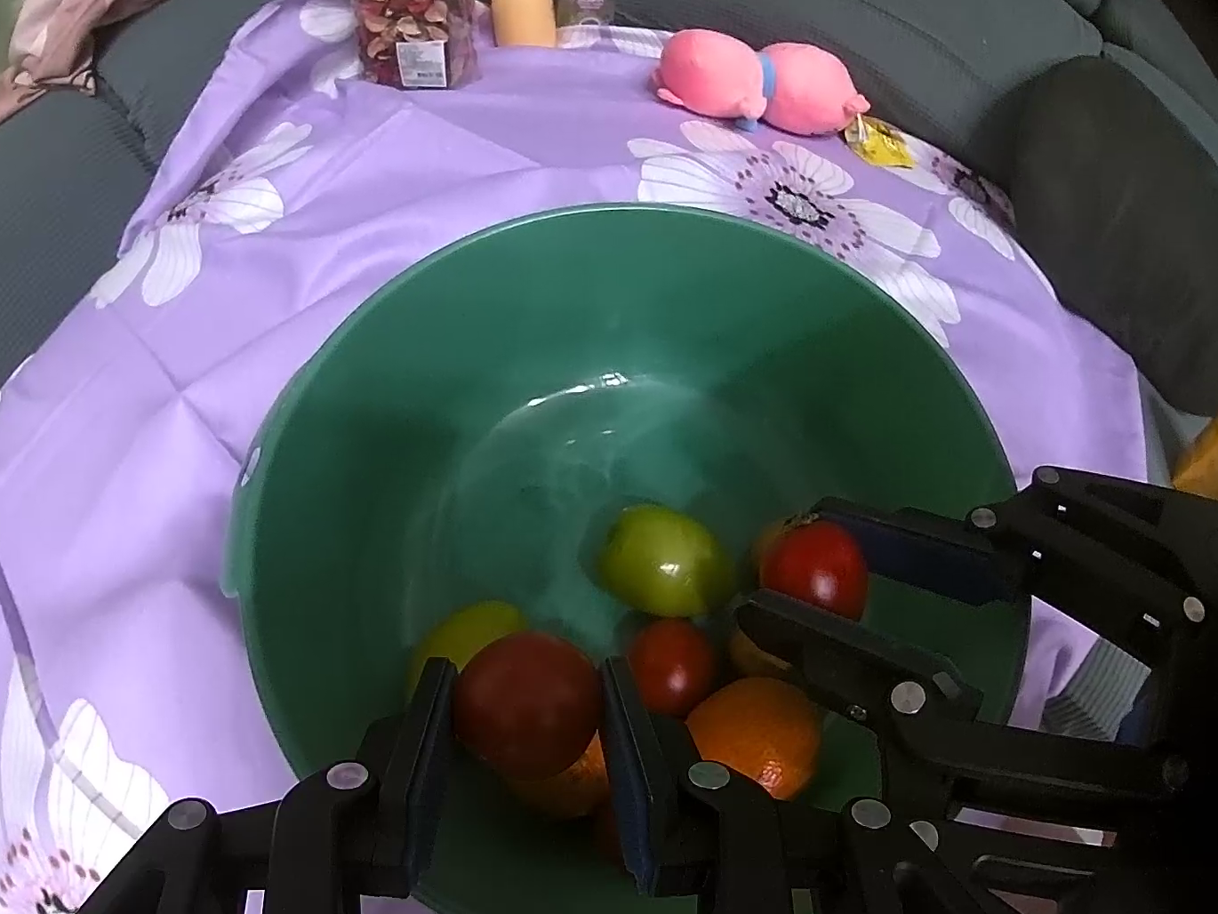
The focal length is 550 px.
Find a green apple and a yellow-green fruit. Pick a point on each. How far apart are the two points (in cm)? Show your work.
Green apple: at (663, 558), depth ~ 15.6 cm
Yellow-green fruit: at (464, 635), depth ~ 15.4 cm
Gap in the image plane ~ 6.1 cm
Depth gap = 15.6 - 15.4 = 0.2 cm
Straight-line distance = sqrt(gap in the image plane**2 + depth gap**2) = sqrt(6.1**2 + 0.2**2) = 6.1 cm
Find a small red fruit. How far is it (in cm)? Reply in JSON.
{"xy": [672, 662], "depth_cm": 15.2}
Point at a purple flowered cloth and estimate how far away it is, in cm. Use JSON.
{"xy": [373, 187], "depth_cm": 27.4}
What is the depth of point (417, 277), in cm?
14.7
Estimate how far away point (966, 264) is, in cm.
27.2
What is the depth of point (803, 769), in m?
0.121
